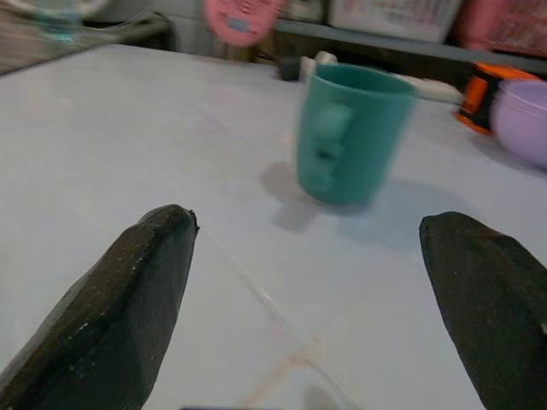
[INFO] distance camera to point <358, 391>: 15.3 centimetres
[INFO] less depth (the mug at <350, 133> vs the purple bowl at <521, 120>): the mug
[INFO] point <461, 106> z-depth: 53.9 centimetres
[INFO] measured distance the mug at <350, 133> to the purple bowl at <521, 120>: 29.6 centimetres
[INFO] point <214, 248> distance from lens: 22.0 centimetres
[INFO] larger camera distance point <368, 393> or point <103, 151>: point <103, 151>
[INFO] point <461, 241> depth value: 8.1 centimetres
